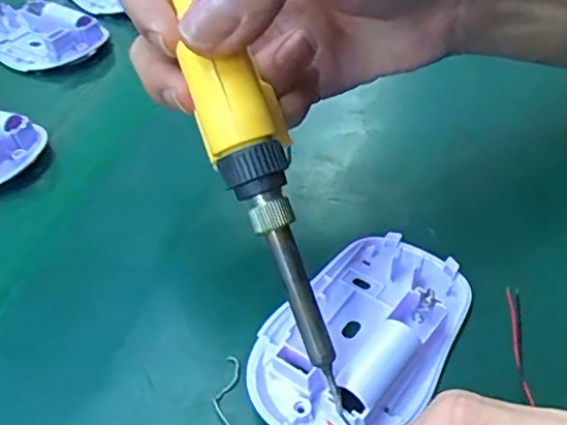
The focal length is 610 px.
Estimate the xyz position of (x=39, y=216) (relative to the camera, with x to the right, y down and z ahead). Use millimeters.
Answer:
(-110, 2, 281)

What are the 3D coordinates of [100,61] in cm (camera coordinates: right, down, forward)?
(-10.9, -9.0, 37.6)

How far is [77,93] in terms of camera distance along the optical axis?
0.361 metres

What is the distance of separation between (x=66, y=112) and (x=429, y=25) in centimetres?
21.2

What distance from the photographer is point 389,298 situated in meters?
0.232

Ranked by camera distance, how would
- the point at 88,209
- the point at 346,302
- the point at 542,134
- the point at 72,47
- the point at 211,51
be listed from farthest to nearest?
the point at 72,47, the point at 542,134, the point at 88,209, the point at 346,302, the point at 211,51

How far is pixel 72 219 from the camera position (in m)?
0.278

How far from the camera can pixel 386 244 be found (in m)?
0.250

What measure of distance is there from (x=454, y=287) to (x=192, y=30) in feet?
0.450

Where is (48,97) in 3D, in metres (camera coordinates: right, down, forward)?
(-0.134, -0.065, 0.358)

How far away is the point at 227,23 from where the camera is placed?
0.166 meters

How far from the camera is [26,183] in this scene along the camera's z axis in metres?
0.298

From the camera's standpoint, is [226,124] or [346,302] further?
[346,302]

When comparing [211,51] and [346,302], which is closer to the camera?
[211,51]

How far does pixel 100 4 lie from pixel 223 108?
0.293 meters

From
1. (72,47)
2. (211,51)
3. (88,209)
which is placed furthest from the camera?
(72,47)

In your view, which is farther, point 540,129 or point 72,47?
point 72,47

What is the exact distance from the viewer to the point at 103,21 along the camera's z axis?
404mm

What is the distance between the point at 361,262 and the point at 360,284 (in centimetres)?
1.1

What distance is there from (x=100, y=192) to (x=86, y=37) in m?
0.132

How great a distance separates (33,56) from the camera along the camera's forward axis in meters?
0.383

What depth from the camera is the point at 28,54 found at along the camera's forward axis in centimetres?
38.5

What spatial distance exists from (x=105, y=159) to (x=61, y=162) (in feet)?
0.070
